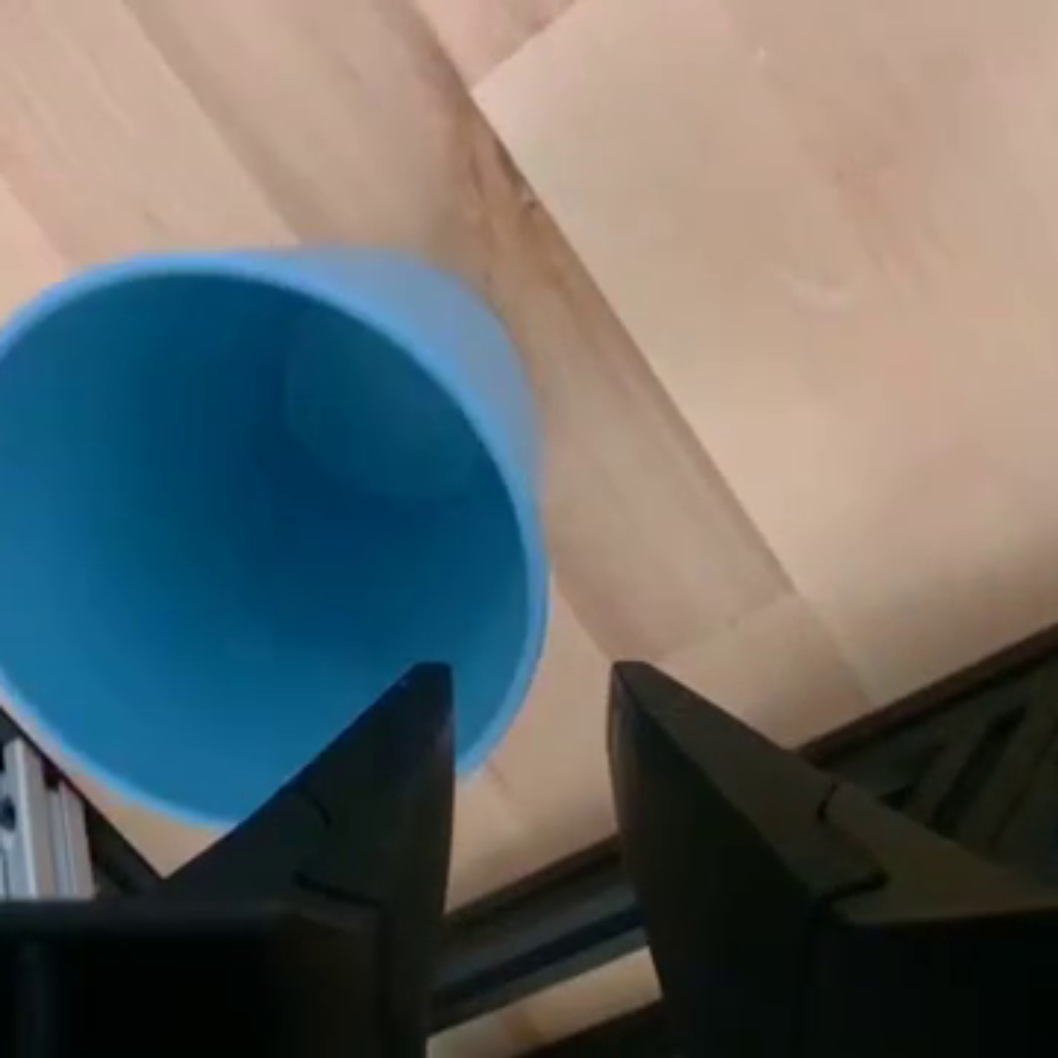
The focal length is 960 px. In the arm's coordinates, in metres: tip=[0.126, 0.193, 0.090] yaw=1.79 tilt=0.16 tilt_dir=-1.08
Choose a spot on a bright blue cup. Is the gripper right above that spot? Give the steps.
Bright blue cup: pixel (227, 530)
Going straight down, the gripper lands at: (581, 442)
Gap right in the image ≈ -0.062 m
Gap up in the image ≈ -0.008 m
Image right, in the arm's axes = (cos(yaw), sin(yaw)) = (cos(1.79), sin(1.79)) = (-0.217, 0.976)
Image up, in the arm's axes = (-sin(yaw), cos(yaw)) = (-0.976, -0.217)
Move = gap right · image right + gap up · image up = -0.062 · (-0.217, 0.976) + (-0.008) · (-0.976, -0.217) = (0.021, -0.059) m
Goal = tip + move = (0.126, 0.193) + (0.021, -0.059) = (0.147, 0.134) m
Distance to move = √(0.021² + (-0.059)²) = 0.063 m
Lined up (within 0.02 m)? 0.063 ≥ 0.02, so no
